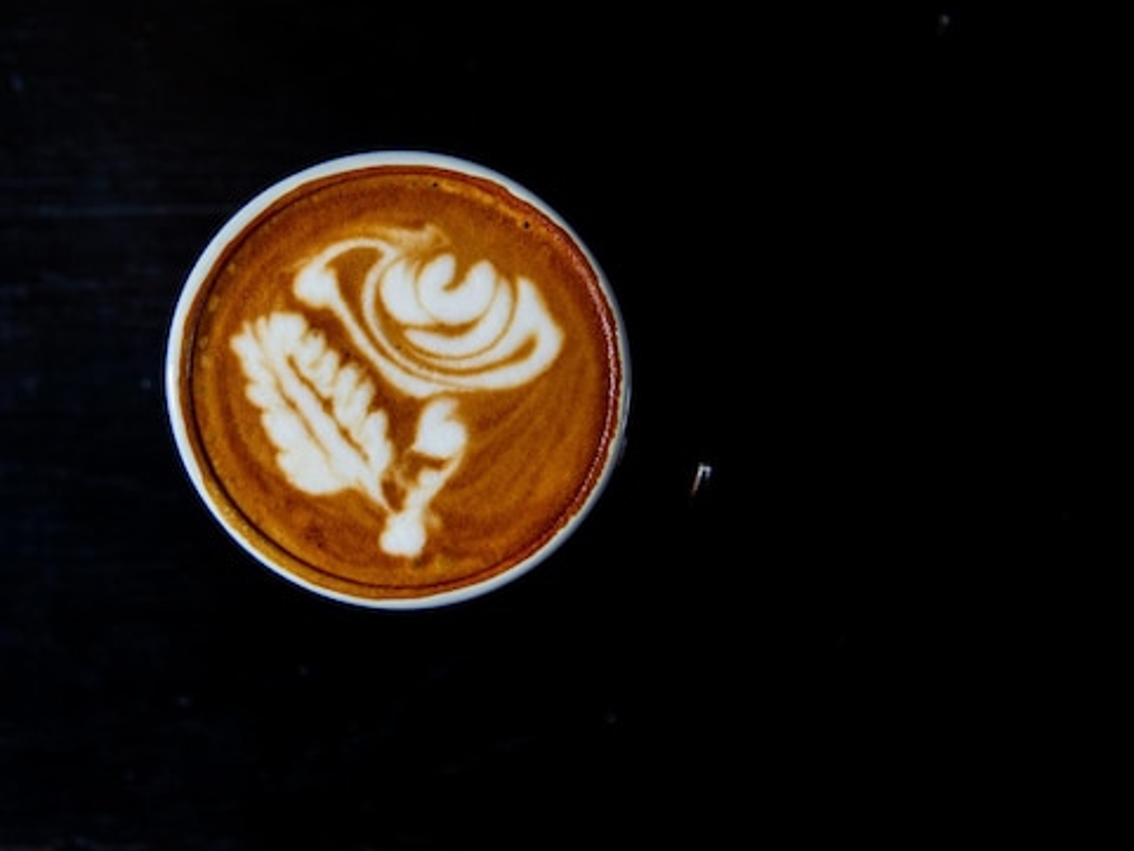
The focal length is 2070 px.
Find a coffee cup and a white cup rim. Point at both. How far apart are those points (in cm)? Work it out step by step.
Coffee cup: at (397, 378), depth: about 41.3 cm
White cup rim: at (239, 229), depth: about 40.8 cm
Gap in the image plane: about 4.3 cm
Depth gap = 41.3 - 40.8 = 0.5 cm
Distance = sqrt(gap in the image plane^2 + depth gap^2) = sqrt(4.3^2 + 0.5^2) = 4.3 cm
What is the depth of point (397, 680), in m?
0.448
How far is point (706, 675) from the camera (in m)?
0.449
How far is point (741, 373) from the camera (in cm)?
44.8
